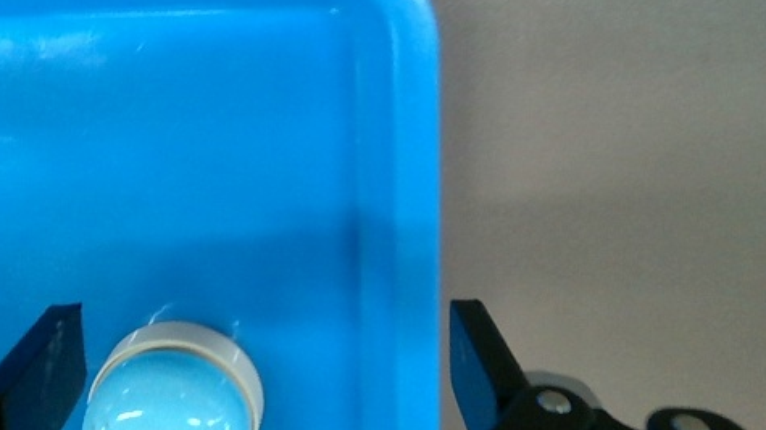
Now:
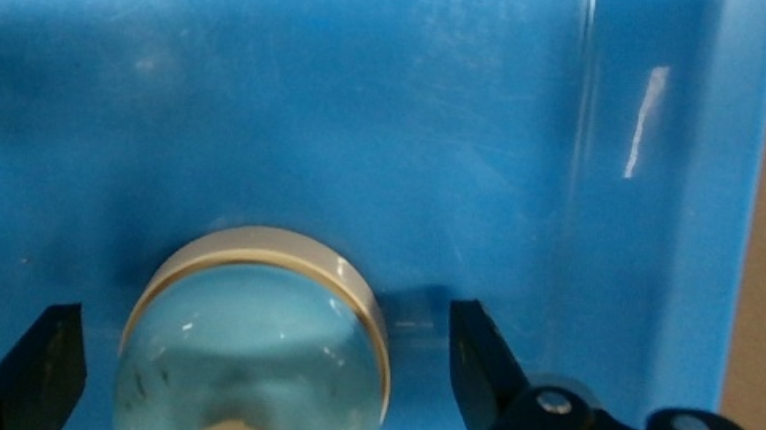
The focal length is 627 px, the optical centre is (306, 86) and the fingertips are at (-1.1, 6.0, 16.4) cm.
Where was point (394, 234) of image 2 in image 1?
[270, 330]
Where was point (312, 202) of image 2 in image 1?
[220, 306]
